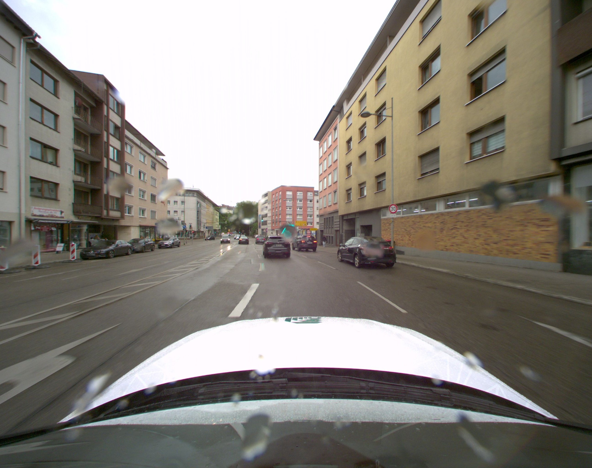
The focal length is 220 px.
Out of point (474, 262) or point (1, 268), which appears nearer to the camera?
point (474, 262)

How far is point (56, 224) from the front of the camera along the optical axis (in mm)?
19075

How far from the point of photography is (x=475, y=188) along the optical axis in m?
10.3

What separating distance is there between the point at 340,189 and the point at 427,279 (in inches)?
815

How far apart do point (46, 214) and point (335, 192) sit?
93.3 ft

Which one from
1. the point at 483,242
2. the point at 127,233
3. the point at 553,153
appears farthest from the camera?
the point at 127,233

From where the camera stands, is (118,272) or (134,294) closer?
(134,294)

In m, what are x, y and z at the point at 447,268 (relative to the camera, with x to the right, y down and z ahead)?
(6.01, 1.44, 9.06)

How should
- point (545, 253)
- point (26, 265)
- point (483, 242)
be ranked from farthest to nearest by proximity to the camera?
point (26, 265) → point (483, 242) → point (545, 253)

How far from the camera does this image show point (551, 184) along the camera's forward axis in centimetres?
781

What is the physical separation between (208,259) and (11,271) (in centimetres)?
880

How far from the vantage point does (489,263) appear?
32.6ft

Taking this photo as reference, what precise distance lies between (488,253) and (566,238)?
269 cm

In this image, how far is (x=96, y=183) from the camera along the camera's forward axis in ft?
77.6

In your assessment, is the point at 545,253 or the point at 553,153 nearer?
the point at 553,153

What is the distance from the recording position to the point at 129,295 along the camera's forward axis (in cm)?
581

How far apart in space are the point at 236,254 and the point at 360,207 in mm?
12340

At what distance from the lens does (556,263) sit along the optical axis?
7.66 m

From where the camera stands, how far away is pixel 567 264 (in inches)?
292

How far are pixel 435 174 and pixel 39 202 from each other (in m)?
28.6

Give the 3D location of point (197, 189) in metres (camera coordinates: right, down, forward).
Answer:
(-31.68, -13.09, 68.10)

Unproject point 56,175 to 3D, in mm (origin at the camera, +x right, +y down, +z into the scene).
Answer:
(-20896, -4858, 19032)

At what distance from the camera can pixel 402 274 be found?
843 centimetres
